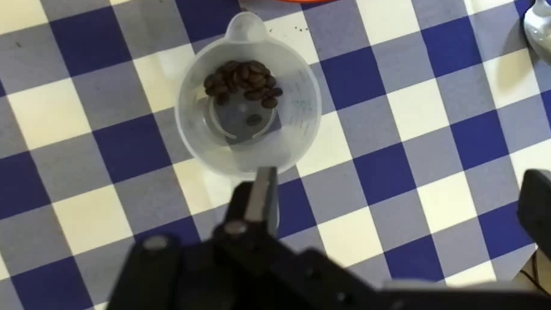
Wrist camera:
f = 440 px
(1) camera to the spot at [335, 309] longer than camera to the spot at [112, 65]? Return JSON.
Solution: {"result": false}
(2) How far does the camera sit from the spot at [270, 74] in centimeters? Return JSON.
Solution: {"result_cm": 33.7}
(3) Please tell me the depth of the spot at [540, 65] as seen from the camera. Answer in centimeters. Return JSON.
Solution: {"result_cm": 36.0}
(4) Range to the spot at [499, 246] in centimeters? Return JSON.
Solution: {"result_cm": 37.0}
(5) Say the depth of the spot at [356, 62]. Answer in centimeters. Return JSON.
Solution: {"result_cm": 34.6}
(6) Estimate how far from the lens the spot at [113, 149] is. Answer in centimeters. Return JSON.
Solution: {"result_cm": 33.7}
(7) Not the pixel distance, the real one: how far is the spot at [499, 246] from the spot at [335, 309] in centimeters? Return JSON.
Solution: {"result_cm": 34.2}
